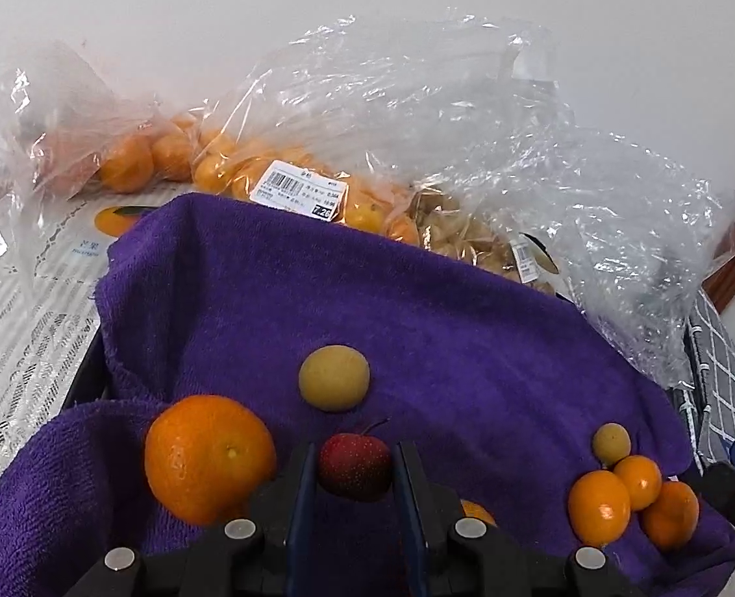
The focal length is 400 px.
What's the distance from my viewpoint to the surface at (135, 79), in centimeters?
28
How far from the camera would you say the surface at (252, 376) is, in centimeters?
16
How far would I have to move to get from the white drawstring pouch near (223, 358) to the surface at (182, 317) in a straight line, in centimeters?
not in the image
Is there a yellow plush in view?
no
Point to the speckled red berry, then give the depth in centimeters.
(355, 464), 11 cm
